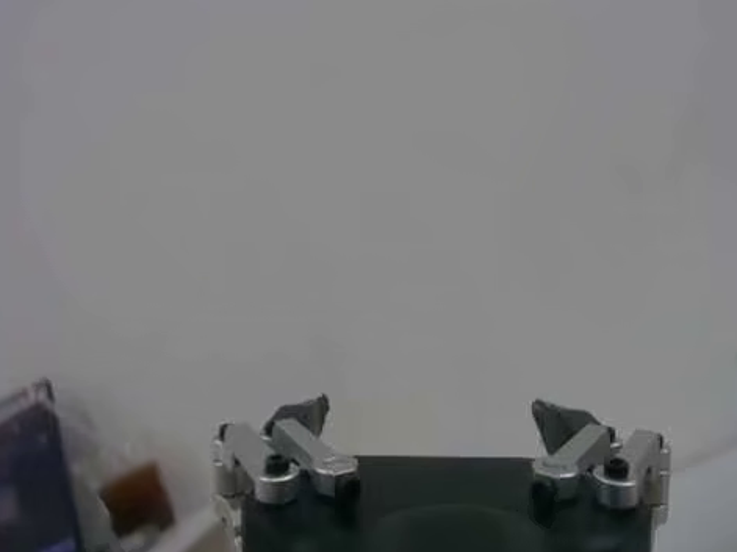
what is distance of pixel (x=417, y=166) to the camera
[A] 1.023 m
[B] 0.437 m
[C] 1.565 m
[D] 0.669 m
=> D
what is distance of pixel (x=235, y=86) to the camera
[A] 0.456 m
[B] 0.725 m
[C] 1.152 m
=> B
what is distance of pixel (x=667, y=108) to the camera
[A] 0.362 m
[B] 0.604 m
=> B
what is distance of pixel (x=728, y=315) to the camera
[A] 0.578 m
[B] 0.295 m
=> A
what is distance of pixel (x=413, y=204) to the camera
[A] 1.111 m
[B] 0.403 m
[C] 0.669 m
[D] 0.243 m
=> C
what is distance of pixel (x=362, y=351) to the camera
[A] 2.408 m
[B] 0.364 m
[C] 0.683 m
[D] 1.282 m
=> C
